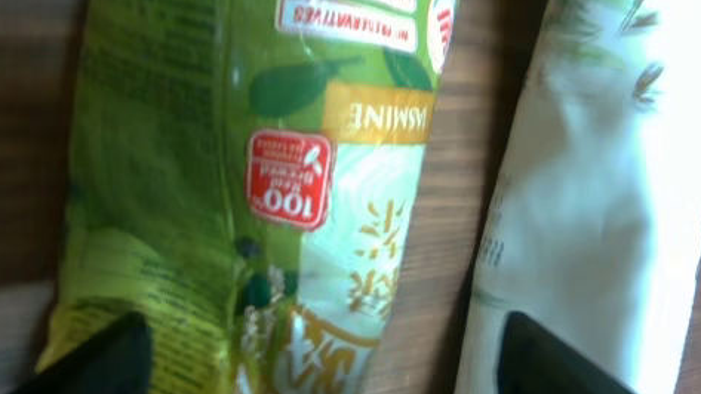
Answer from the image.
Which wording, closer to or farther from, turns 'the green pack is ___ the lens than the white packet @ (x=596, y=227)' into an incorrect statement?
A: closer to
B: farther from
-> B
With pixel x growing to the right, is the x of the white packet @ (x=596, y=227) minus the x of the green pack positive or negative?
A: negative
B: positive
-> B
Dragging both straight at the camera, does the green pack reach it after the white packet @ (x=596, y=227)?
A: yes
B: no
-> B
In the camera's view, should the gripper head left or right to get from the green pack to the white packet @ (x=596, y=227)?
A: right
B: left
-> A
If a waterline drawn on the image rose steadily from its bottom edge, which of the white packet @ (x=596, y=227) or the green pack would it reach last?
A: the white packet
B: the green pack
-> B
